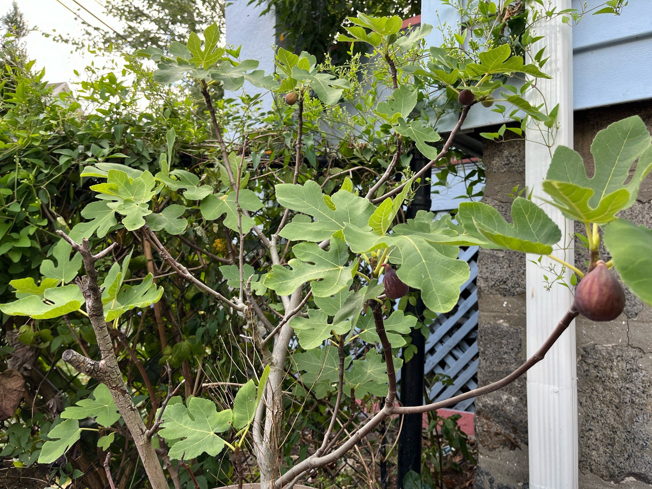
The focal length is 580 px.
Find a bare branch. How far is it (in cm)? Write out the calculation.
Position in the image: (503, 380)
Edge pixels: (393, 412), (577, 313)
Apparent size = √((577 − 393)² + (412 − 313)²) = 209 px
Actual size ≈ 21.8 cm
Depth = focal length × actual size ÷ apparent size = 580 × 21.8 ÷ 209 = 60.5 cm
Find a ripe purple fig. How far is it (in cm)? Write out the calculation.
Position in the image: (600, 294)
Edge pixels: (597, 261), (601, 320)
Apparent size = √((601 − 597)² + (320 − 261)²) = 59 px
Actual size ≈ 5.1 cm
Depth = focal length × actual size ÷ apparent size = 580 × 5.1 ÷ 59 = 50.1 cm
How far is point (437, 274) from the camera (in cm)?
54.2
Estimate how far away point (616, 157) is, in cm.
52.6
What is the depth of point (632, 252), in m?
0.437
